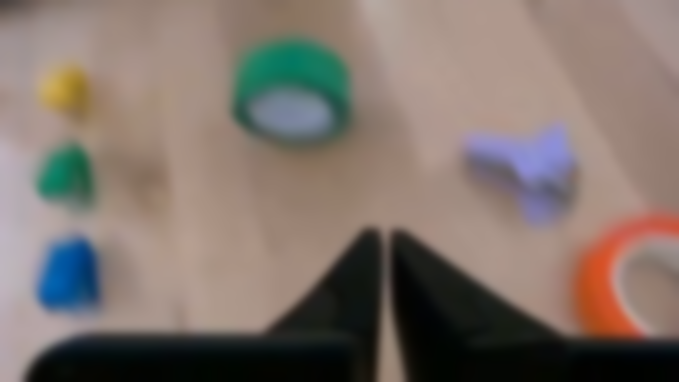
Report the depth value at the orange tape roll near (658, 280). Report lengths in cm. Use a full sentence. The orange tape roll near (658, 280) appears at a camera distance of 19cm.
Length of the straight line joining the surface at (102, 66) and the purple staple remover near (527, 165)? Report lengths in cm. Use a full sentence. The segment joining the surface at (102, 66) and the purple staple remover near (527, 165) has a length of 28cm.
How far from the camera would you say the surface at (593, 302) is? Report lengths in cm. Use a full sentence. Relative to the camera, the surface at (593, 302) sits at a depth of 19cm.
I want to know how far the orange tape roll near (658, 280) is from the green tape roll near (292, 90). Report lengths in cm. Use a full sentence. As the crow flies, the orange tape roll near (658, 280) to the green tape roll near (292, 90) is 19cm.
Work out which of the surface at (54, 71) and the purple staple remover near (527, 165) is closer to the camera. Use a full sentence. Looking at the surface at (54, 71) and the purple staple remover near (527, 165), what sits nearer the lens is the purple staple remover near (527, 165).
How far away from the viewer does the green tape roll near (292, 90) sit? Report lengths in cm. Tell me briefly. The depth of the green tape roll near (292, 90) is 20cm.
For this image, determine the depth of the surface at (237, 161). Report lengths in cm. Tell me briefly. The surface at (237, 161) lies at roughly 25cm from the camera.
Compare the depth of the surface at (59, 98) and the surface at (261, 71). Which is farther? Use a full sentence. Between the surface at (59, 98) and the surface at (261, 71), the one lying at greater depth is the surface at (59, 98).
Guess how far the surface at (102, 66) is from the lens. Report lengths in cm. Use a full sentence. From where the picture was taken, the surface at (102, 66) is about 29cm away.
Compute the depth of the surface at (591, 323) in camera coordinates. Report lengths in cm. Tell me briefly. The surface at (591, 323) sits 19cm from the camera.
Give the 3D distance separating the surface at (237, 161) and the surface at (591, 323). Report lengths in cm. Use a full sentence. The surface at (237, 161) and the surface at (591, 323) sit about 20cm from each other.
